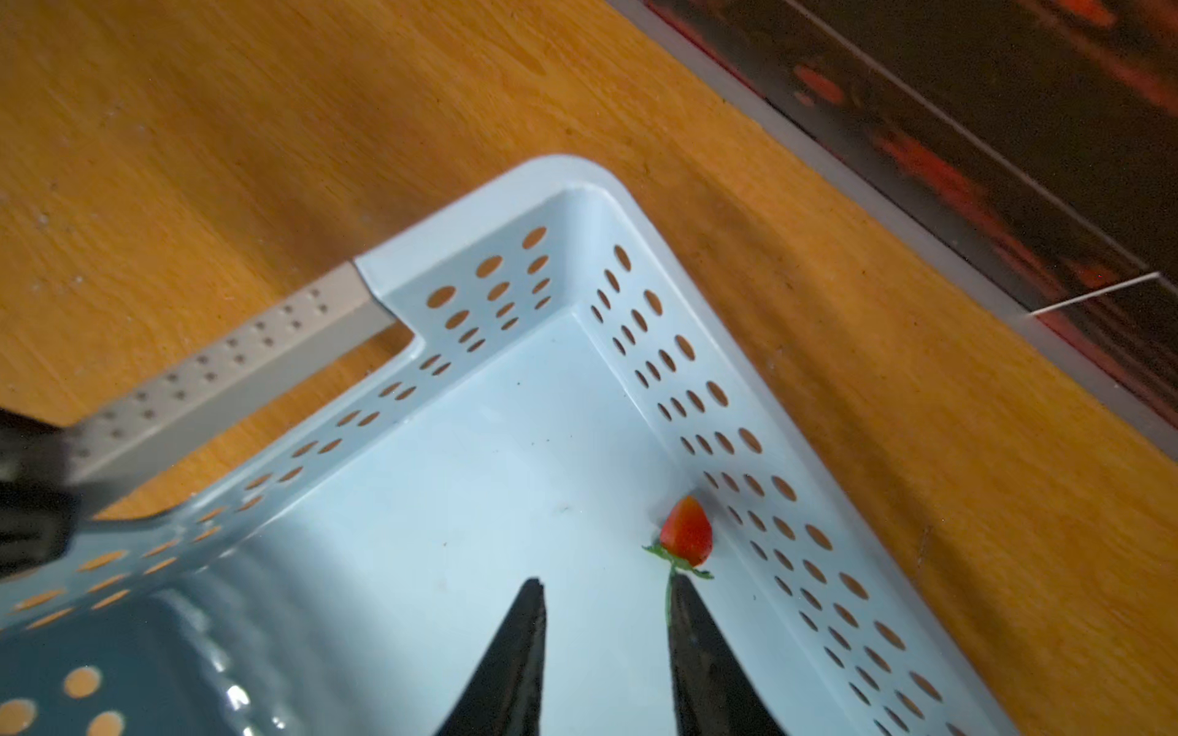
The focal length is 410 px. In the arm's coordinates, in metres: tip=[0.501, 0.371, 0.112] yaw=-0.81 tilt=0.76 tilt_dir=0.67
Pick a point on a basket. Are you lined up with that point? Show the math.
Basket: pixel (304, 604)
Spot straight below the gripper: (574, 551)
Offset right in the image ≈ -0.112 m
Offset up in the image ≈ -0.019 m
Image right, in the arm's axes = (cos(yaw), sin(yaw)) = (cos(-0.81), sin(-0.81)) = (0.689, -0.724)
Image up, in the arm's axes = (-sin(yaw), cos(yaw)) = (0.724, 0.689)
Move = offset right × image right + offset up × image up = -0.112 × (0.689, -0.724) + (-0.019) × (0.724, 0.689) = (-0.091, 0.068) m
Target = tip + move = (0.501, 0.371) + (-0.091, 0.068) = (0.410, 0.439) m
Distance to move = √((-0.091)² + 0.068²) = 0.114 m
Lined up (within 0.02 m)? 0.114 ≥ 0.02, so no
